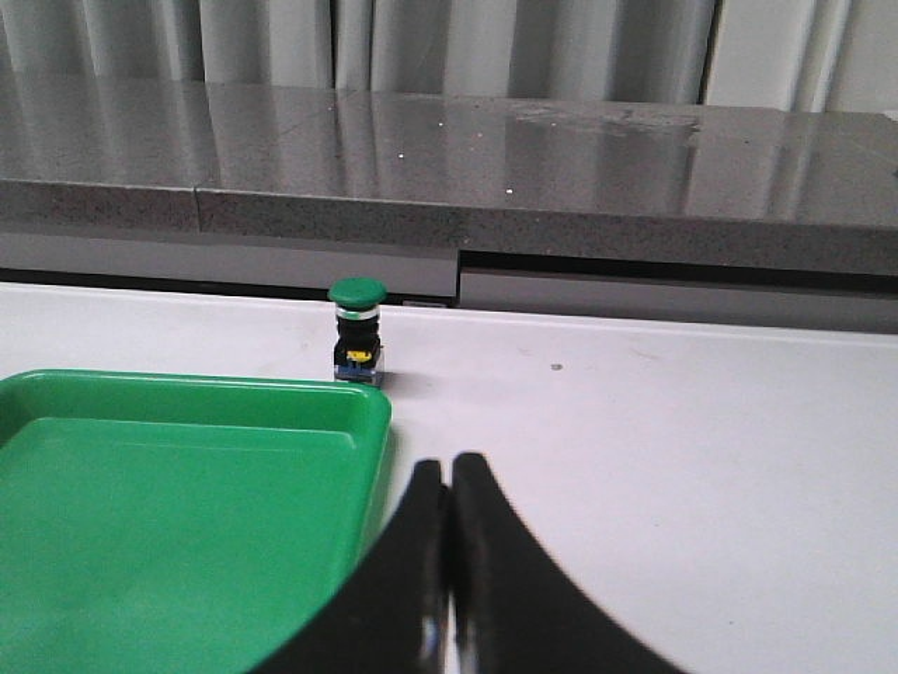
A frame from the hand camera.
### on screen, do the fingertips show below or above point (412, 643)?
above

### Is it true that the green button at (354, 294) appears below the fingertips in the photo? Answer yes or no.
no

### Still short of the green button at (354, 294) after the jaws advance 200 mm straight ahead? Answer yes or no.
yes

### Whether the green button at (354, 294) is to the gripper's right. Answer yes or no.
no

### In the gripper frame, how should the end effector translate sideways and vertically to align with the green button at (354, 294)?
63 mm to the left and 73 mm down

